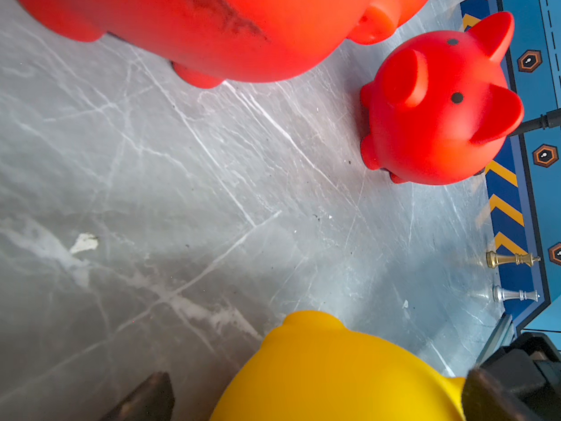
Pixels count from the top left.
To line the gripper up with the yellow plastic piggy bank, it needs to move 4 millimeters to the right.
